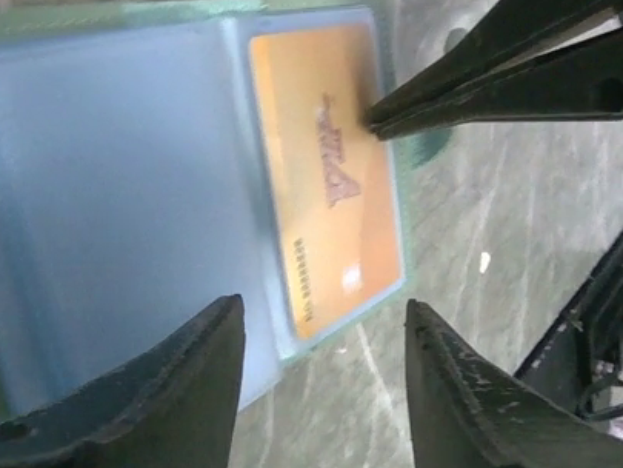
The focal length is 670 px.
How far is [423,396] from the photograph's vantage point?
10.5 cm

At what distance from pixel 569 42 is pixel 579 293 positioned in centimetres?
28.4

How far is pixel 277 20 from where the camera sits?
7.03 inches

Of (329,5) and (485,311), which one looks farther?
(485,311)

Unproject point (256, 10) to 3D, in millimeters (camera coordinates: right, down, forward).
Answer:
(-14, -59, 175)

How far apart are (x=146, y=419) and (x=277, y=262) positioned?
106 millimetres

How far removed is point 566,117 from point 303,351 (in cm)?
10.0

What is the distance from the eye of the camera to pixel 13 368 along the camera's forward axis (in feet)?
0.458

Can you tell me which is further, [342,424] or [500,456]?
[342,424]

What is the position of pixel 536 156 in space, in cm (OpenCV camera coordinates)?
(11.4, -3.9, 32.8)

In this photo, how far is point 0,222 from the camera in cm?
13.4

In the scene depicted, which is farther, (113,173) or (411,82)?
(411,82)

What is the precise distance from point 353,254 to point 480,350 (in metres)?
0.124

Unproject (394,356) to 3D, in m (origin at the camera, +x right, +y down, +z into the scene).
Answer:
(0.032, 0.046, 0.248)

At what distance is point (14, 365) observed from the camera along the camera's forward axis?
0.140 meters

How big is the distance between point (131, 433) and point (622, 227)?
44.9 cm

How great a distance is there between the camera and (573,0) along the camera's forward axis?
13.9 centimetres

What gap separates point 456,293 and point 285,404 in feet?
0.345

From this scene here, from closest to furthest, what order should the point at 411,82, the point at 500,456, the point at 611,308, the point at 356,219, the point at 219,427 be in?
1. the point at 500,456
2. the point at 219,427
3. the point at 411,82
4. the point at 356,219
5. the point at 611,308

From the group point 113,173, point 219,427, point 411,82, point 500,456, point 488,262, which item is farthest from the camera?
point 488,262

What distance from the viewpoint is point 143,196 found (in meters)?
0.154

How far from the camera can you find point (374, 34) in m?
0.214

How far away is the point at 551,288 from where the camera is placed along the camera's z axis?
1.192ft
